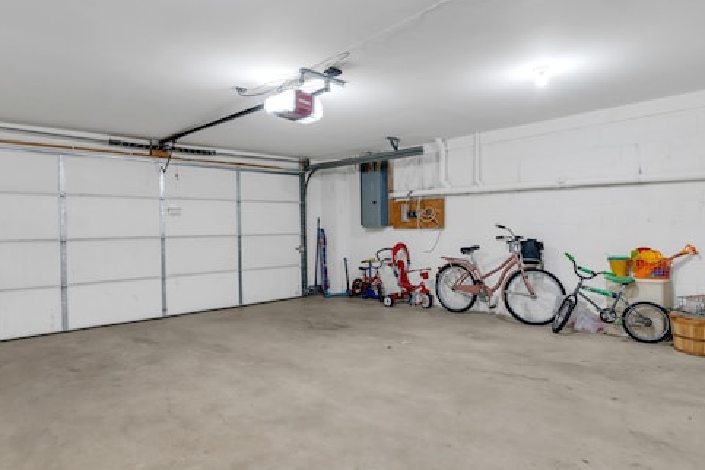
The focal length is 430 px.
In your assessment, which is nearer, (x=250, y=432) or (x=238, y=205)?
(x=250, y=432)

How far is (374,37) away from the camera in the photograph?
289 cm

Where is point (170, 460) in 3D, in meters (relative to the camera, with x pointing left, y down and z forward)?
(0.96, 1.18, 2.19)

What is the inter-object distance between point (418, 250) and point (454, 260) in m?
0.82

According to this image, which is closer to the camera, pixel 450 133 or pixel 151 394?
pixel 151 394

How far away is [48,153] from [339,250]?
15.5 feet

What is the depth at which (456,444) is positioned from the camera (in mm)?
2417

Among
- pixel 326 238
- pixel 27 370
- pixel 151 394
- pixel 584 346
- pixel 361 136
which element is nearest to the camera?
pixel 151 394

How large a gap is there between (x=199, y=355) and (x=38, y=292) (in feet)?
8.28

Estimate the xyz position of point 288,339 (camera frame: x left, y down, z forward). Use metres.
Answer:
(0.73, 1.16, 4.74)

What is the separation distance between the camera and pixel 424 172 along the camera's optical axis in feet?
22.4

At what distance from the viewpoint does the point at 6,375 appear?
11.5 feet

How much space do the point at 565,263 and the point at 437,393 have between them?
3163 millimetres

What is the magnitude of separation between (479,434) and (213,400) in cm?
177

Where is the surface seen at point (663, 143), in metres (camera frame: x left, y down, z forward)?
(-3.26, -0.96, 4.76)

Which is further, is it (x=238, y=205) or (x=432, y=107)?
(x=238, y=205)

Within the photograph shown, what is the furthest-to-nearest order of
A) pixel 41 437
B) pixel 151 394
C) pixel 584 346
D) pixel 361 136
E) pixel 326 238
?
pixel 326 238 → pixel 361 136 → pixel 584 346 → pixel 151 394 → pixel 41 437

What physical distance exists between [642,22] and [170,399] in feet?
13.3

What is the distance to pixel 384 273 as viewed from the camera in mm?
7488

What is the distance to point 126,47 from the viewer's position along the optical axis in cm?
288

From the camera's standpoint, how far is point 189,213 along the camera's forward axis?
633 cm

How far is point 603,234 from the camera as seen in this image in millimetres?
5176

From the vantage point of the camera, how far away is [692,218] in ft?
15.2
